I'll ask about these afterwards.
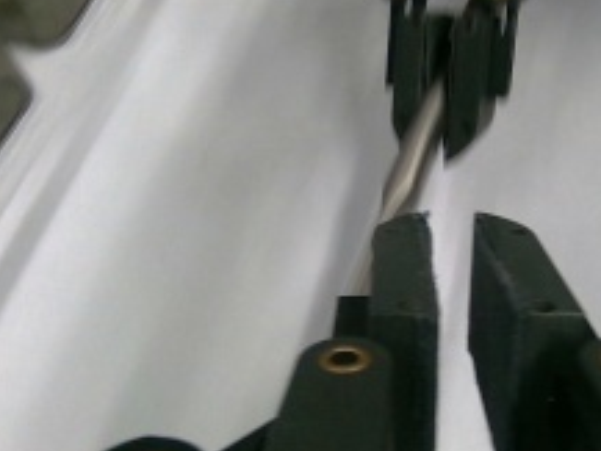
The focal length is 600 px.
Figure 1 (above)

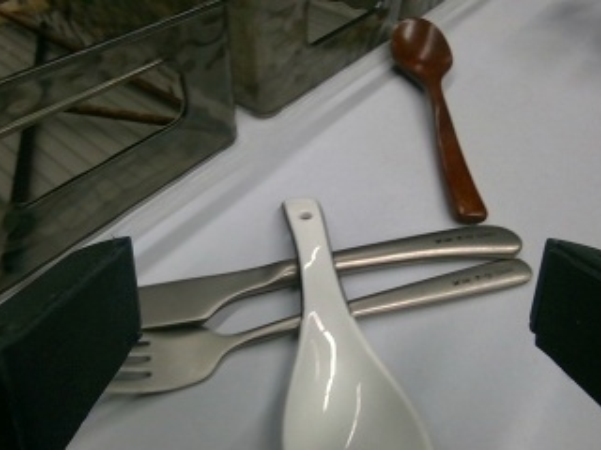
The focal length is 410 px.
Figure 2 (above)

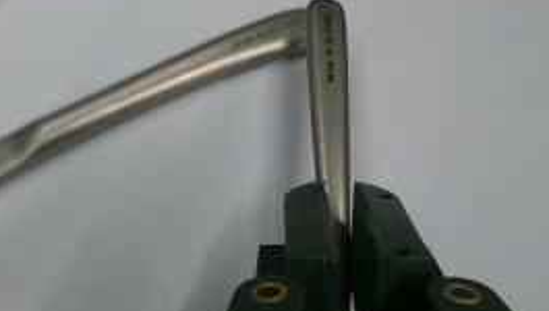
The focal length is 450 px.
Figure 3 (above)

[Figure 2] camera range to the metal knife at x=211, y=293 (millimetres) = 162
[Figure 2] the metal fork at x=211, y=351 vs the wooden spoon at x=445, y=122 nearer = metal fork
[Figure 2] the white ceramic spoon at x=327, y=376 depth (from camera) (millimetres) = 136
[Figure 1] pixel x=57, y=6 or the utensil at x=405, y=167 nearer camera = utensil at x=405, y=167
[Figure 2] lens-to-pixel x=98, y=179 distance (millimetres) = 169
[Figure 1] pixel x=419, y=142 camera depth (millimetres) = 160
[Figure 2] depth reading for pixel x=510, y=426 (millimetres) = 138
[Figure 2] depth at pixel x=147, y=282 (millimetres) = 170
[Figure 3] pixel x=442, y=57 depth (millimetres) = 177
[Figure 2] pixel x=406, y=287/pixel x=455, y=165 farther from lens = pixel x=455, y=165
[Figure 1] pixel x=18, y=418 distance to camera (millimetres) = 179
